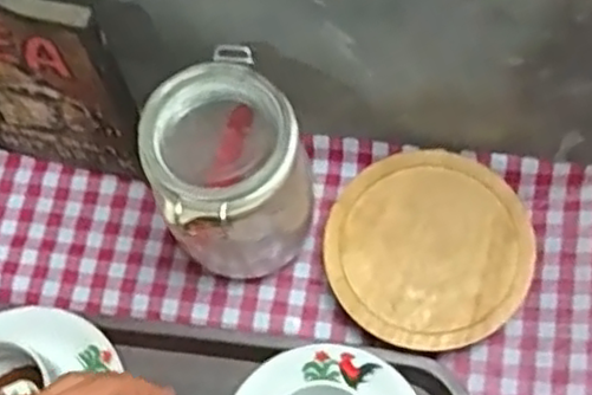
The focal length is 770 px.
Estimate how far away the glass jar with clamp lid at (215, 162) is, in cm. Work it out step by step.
Opposite edges: (226, 45), (226, 278)
Physical size ~ 16.6 cm
Size in pixels = 278 - 45 = 233 px
Distance from the camera = focal length * physical size / size in pixels = 770 * 16.6 / 233 = 54.9 cm
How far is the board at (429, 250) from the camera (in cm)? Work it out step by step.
Opposite edges: (321, 250), (536, 250)
Physical size ~ 16.4 cm
Size in pixels = 536 - 321 = 215 px
Distance from the camera = focal length * physical size / size in pixels = 770 * 16.4 / 215 = 58.7 cm
